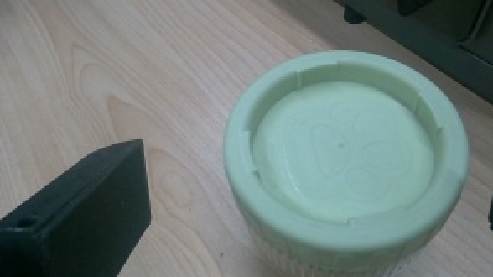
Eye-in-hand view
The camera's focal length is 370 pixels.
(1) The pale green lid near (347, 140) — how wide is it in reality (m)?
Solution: 0.074 m.
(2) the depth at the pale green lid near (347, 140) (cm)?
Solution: 12.7 cm.
